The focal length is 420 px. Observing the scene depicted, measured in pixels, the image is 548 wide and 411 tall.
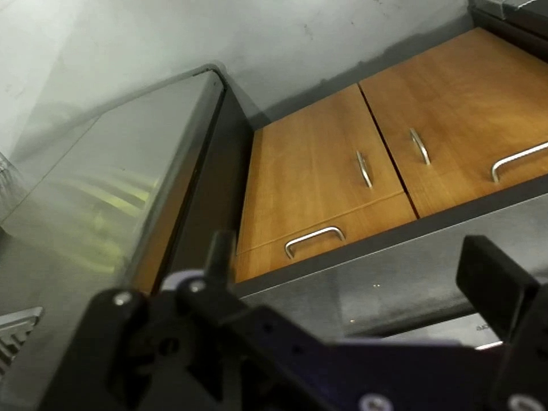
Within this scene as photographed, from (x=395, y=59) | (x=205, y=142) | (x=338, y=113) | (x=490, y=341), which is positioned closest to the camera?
(x=490, y=341)

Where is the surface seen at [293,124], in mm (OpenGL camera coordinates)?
(58, 246, -1266)

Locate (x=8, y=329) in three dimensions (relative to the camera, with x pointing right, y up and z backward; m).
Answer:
(-0.331, -0.155, -0.524)

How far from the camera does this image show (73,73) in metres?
1.365

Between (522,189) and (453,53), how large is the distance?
2.207ft

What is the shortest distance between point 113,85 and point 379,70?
0.875 m

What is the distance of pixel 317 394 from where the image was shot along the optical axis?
7.2 centimetres

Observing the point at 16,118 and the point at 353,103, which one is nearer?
the point at 353,103

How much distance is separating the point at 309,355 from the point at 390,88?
3.730 feet

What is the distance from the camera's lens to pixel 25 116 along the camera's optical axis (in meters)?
1.442

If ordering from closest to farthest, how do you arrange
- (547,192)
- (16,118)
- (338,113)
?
1. (547,192)
2. (338,113)
3. (16,118)

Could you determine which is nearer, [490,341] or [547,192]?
[547,192]

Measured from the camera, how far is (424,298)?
0.653 meters

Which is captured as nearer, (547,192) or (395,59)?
(547,192)

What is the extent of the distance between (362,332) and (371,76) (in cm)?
83.3

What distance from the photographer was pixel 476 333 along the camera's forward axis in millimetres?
611

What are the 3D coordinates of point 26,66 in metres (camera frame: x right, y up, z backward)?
(-0.796, 0.448, -1.351)

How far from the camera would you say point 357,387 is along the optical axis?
0.238 feet

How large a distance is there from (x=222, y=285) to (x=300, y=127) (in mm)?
1119

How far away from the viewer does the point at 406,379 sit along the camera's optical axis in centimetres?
8.6

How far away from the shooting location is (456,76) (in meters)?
0.990

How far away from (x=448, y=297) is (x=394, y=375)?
0.623 meters

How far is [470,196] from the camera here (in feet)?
2.107
